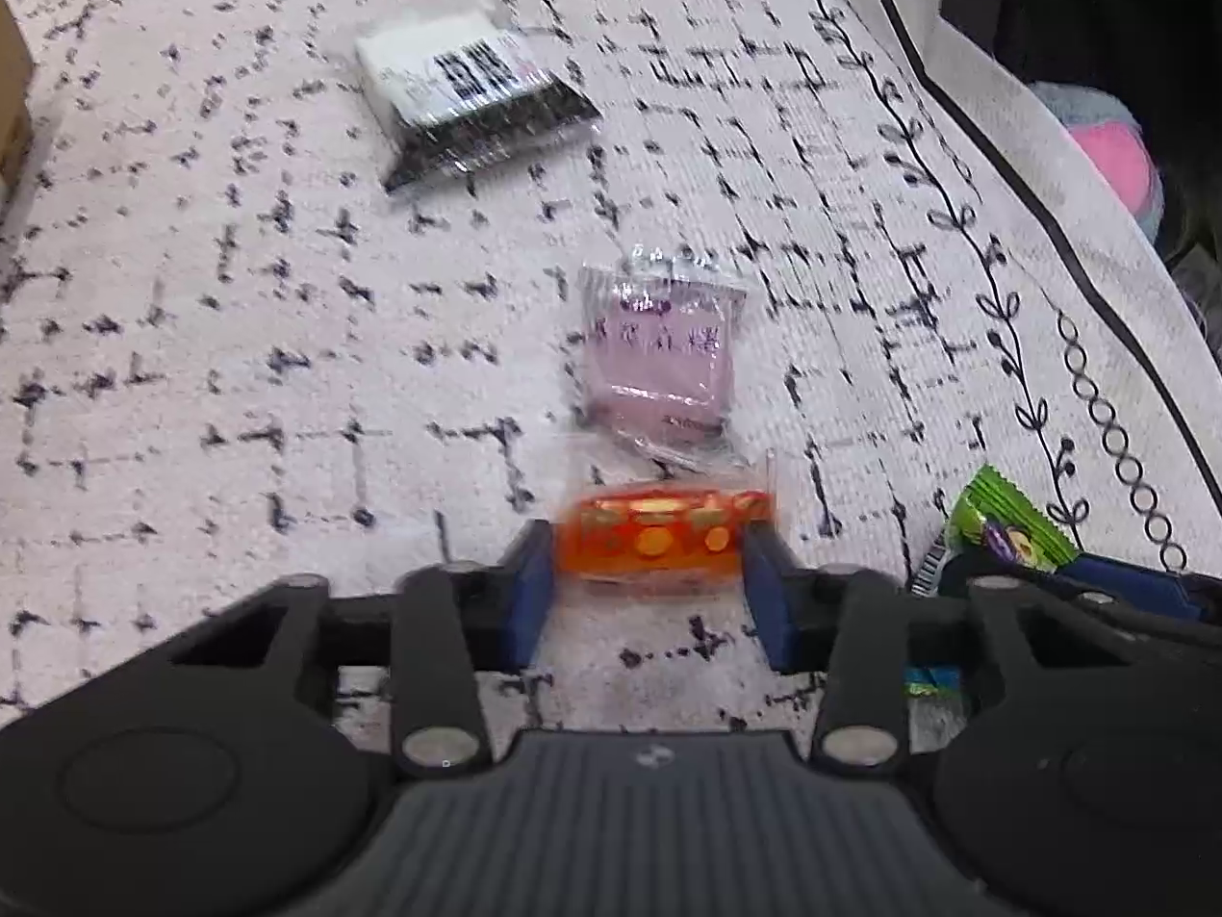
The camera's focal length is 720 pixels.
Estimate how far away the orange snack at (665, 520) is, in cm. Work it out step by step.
True size ~ 2.1 cm
Opposite edges: (665, 481), (665, 573)
Apparent size = 573 - 481 = 92 px
Distance from the camera = focal length * true size / apparent size = 720 * 2.1 / 92 = 16.4 cm
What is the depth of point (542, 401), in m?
0.19
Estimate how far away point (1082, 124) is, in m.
0.25
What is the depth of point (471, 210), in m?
0.21
